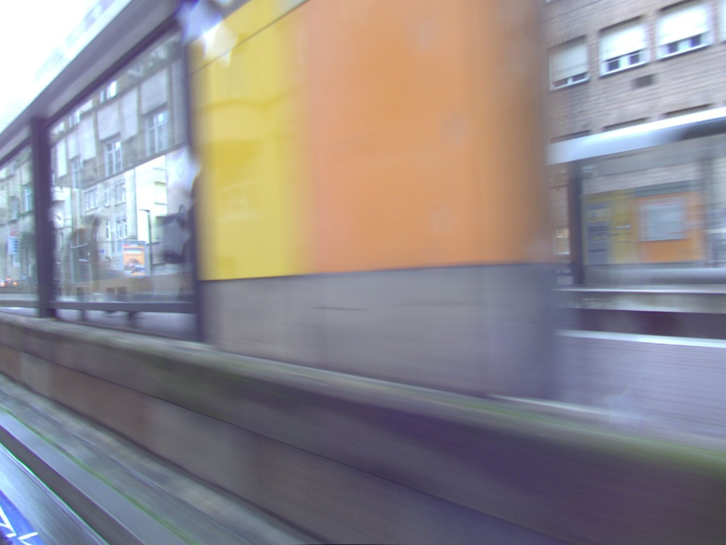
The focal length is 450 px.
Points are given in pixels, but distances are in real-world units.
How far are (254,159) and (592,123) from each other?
159cm

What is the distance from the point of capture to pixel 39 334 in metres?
4.68

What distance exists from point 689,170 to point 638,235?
222 millimetres

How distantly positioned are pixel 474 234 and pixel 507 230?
0.18 m

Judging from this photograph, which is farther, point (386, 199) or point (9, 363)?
point (9, 363)

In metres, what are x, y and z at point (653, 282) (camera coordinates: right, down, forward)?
(0.91, 0.03, 1.45)

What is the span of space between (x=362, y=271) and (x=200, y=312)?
15.4 ft

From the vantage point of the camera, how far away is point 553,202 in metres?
1.51

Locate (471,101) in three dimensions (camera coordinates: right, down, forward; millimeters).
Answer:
(371, -571, 1564)

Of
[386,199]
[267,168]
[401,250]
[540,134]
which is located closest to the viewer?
[540,134]

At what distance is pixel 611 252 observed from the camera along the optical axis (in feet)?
4.85

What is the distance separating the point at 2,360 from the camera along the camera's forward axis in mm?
6138

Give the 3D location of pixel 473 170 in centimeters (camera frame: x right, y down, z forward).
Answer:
(43, -38, 176)

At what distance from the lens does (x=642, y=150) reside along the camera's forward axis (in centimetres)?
144

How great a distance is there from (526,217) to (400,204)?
1.79ft

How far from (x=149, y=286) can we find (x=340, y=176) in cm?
263

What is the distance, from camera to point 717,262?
1.34 m

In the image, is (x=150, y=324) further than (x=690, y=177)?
Yes

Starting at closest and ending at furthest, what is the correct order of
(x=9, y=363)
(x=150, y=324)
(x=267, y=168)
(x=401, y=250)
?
(x=401, y=250) < (x=267, y=168) < (x=150, y=324) < (x=9, y=363)

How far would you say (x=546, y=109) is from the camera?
1.53 metres

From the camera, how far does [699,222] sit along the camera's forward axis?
131 centimetres

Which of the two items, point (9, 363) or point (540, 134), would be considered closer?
point (540, 134)

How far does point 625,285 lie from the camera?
4.81 feet
